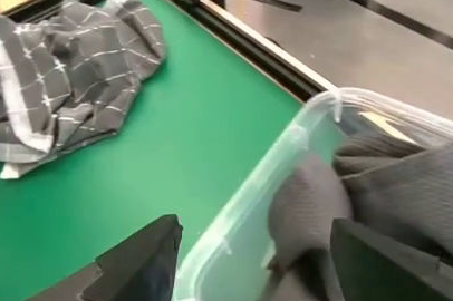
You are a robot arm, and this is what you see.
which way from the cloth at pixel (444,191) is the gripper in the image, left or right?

left

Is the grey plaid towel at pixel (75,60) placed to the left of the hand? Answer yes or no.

yes

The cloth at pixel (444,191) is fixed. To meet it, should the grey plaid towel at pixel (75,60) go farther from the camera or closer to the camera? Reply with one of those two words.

closer

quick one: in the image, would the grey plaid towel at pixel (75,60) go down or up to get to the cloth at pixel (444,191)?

down

